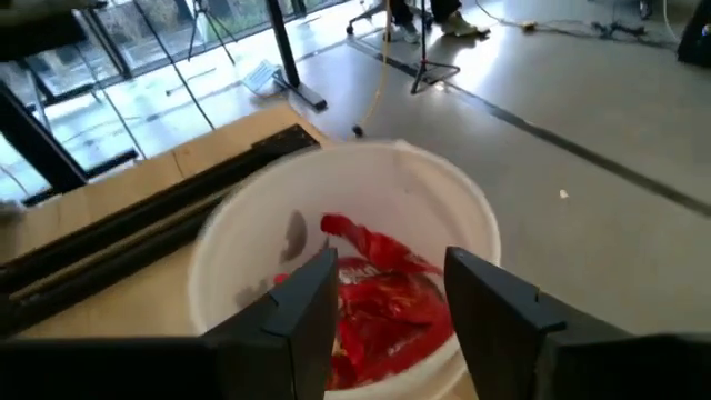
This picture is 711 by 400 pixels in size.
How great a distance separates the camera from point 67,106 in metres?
2.654

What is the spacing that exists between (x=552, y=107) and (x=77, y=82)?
3299 millimetres

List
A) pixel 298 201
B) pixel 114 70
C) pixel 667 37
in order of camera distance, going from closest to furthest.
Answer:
pixel 298 201 < pixel 667 37 < pixel 114 70

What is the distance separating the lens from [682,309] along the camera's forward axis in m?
1.074

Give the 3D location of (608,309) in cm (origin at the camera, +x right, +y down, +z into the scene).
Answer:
(75.7, 33.5, 110.4)

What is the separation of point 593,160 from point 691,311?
2.336 ft

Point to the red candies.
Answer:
[383,311]

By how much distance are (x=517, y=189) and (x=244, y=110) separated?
1657 millimetres

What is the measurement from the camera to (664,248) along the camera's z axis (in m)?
1.224

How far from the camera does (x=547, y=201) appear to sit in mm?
1443

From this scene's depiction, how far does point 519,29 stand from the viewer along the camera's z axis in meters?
2.612

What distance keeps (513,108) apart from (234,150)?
1.824 metres

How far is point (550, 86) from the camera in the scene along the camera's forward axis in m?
2.026

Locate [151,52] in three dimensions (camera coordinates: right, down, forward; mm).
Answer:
(-1698, -1190, 2882)

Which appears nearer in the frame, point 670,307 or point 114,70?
point 670,307

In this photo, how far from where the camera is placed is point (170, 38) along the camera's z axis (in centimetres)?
287.3

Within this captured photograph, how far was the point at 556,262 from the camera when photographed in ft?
4.083

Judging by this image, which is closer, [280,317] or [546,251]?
[280,317]
